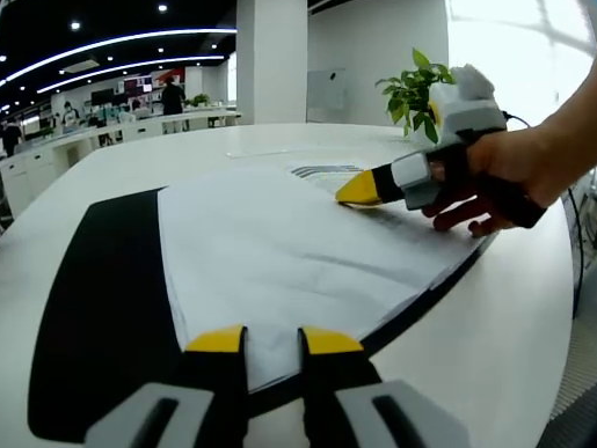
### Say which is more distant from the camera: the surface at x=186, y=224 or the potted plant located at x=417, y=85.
potted plant located at x=417, y=85

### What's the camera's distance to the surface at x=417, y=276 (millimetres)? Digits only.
158

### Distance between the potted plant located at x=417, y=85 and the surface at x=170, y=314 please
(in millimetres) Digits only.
985

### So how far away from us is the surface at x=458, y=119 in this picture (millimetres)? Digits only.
157

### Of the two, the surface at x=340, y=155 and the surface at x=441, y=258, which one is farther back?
surface at x=340, y=155

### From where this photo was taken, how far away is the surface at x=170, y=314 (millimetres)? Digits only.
126

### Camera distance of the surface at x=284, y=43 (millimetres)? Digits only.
2350

